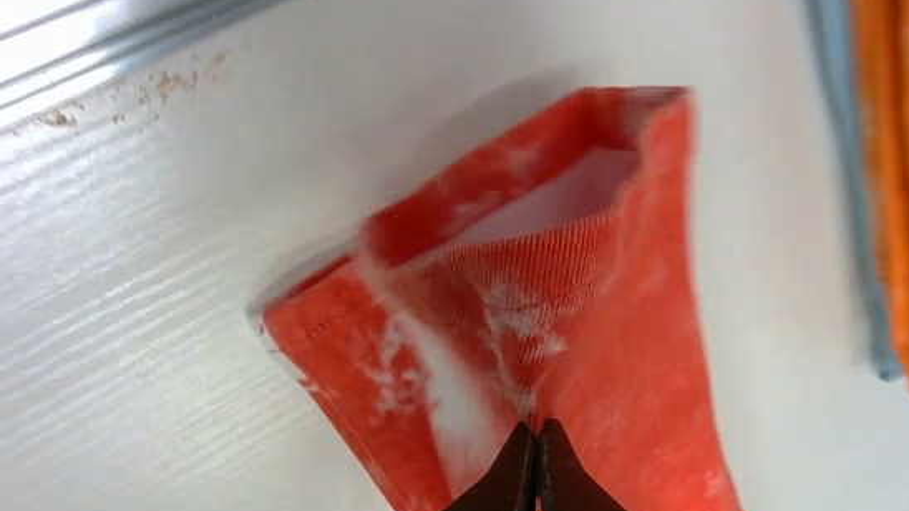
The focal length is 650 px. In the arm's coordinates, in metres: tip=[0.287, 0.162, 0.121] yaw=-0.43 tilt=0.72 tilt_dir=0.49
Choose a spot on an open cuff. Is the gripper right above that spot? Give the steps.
Open cuff: pixel (564, 184)
Spot straight below the gripper: (419, 340)
Offset right in the picture ≈ 0.050 m
Offset up in the picture ≈ 0.049 m
Picture right, in the arm's axes = (cos(yaw), sin(yaw)) = (cos(-0.43), sin(-0.43)) = (0.909, -0.417)
Picture up, in the arm's axes = (-sin(yaw), cos(yaw)) = (0.417, 0.909)
Move = offset right · picture right + offset up · picture up = 0.050 · (0.909, -0.417) + 0.049 · (0.417, 0.909) = (0.066, 0.024) m
New position = tip + move = (0.287, 0.162) + (0.066, 0.024) = (0.353, 0.186) m
Length of the move = √(0.066² + 0.024²) = 0.070 m
Lined up (within 0.02 m)? 0.070 ≥ 0.02, so no
